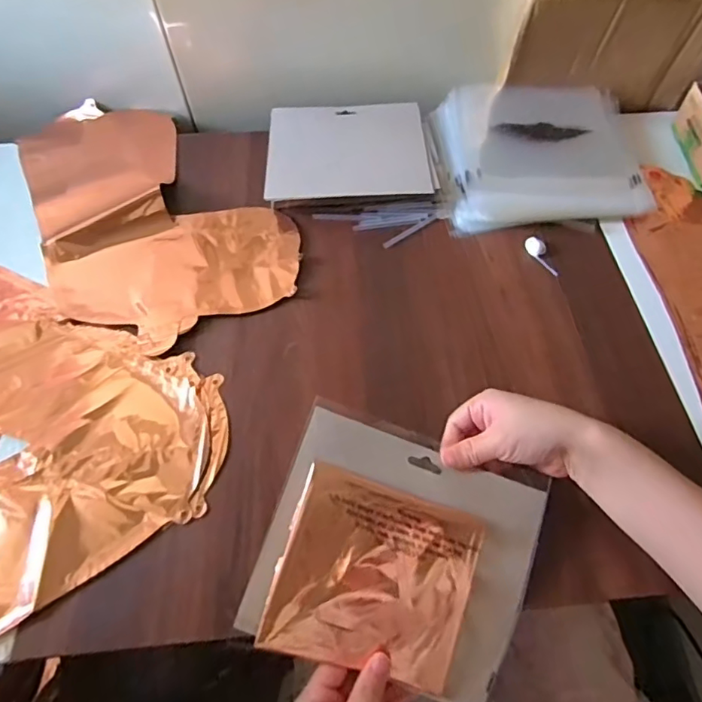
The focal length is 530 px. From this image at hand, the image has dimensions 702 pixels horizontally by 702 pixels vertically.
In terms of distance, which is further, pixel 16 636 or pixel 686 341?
pixel 686 341

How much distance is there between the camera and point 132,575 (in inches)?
17.55

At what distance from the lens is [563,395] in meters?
0.508

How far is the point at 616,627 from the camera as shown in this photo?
0.556 m

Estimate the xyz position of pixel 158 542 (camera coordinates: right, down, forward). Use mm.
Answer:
(-154, 147, 456)

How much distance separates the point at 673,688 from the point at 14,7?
4.435ft

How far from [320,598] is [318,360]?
0.206m

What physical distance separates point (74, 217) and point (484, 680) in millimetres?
627

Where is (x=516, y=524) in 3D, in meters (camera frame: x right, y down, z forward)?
(0.131, 0.131, 0.433)

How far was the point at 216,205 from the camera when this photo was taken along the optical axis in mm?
627

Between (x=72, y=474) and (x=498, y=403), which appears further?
(x=72, y=474)

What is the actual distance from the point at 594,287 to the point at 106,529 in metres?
0.521

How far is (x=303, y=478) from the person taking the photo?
1.417ft

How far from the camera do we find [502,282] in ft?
1.870

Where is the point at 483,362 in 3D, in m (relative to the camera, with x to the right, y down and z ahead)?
(0.132, 0.006, 0.522)

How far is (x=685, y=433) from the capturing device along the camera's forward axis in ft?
1.593

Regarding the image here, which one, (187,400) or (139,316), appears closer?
(187,400)

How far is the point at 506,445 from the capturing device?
0.411 m

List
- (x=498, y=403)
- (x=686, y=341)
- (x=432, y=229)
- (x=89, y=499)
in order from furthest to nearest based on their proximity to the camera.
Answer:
(x=432, y=229) > (x=686, y=341) > (x=89, y=499) > (x=498, y=403)

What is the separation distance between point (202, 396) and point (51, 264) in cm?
25.3

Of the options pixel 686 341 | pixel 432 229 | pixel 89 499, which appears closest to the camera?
pixel 89 499

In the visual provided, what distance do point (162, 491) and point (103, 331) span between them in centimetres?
18.3

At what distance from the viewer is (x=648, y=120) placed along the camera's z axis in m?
0.680
